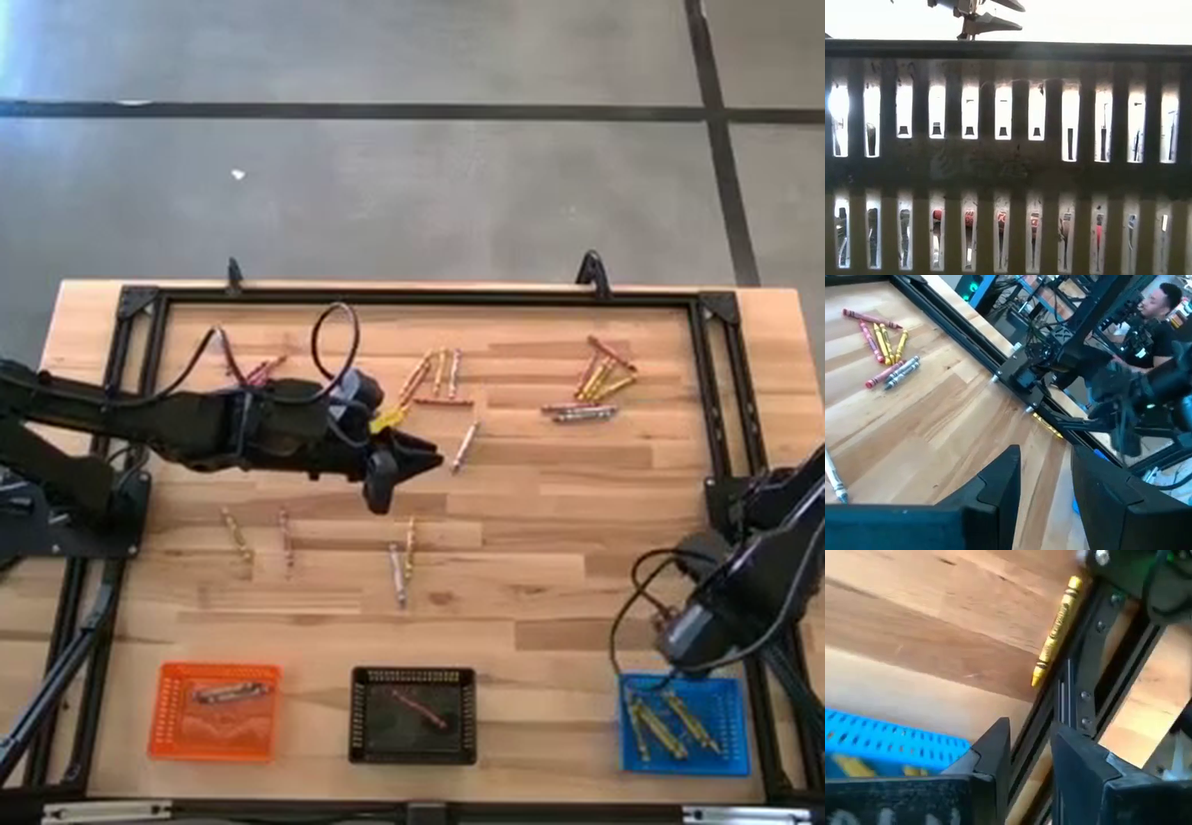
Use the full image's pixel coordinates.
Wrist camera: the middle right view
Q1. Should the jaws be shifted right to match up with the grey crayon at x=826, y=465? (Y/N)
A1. N

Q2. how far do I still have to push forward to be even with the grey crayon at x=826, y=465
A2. 0.134 meters

